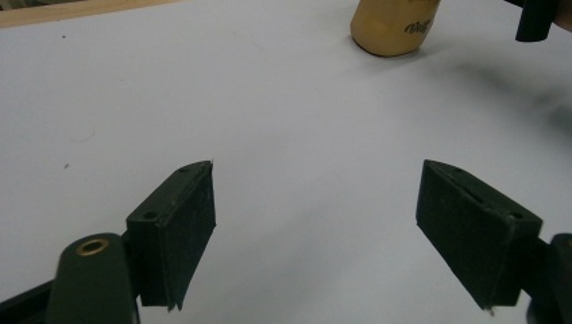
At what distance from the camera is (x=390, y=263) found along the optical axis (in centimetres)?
16.6

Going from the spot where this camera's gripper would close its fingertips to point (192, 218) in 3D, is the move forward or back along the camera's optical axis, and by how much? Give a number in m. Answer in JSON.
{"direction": "back", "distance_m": 0.034}

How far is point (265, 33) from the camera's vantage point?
0.327 metres

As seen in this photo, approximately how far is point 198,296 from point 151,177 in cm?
8.5

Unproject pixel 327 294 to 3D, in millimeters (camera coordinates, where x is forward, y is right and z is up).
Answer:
(152, 21, -69)

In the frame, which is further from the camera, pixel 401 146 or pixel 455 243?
pixel 401 146

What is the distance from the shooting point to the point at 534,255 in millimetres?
66

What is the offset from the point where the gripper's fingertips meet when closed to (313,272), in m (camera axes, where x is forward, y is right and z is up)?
(0.046, 0.005, -0.052)

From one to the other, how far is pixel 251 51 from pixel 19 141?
0.203 m

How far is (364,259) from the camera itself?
0.166 m

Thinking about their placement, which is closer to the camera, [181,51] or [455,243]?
[455,243]

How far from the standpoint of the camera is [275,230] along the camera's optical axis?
17.3 centimetres

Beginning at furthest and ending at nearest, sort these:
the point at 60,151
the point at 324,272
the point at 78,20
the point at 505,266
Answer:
the point at 78,20 → the point at 60,151 → the point at 324,272 → the point at 505,266

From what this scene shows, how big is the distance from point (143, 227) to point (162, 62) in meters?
0.250

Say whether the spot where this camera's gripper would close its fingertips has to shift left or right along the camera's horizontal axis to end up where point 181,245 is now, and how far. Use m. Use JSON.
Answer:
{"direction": "left", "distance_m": 0.036}

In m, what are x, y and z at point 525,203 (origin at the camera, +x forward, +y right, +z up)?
(0.203, 0.167, -0.029)

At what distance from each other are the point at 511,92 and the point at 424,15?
118mm

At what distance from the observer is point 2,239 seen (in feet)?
0.513

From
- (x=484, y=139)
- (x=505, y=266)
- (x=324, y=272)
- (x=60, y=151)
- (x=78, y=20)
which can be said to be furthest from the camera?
(x=78, y=20)

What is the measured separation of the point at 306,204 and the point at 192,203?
0.377 feet

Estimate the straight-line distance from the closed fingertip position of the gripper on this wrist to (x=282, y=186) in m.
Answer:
0.082

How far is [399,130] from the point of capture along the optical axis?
241 millimetres

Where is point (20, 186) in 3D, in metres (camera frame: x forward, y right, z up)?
(0.177, -0.162, -0.015)

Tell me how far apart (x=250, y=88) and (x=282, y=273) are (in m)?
0.164

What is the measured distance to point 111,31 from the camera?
11.85 inches

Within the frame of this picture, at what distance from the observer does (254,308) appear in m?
0.145

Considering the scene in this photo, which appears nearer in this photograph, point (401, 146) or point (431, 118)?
point (401, 146)
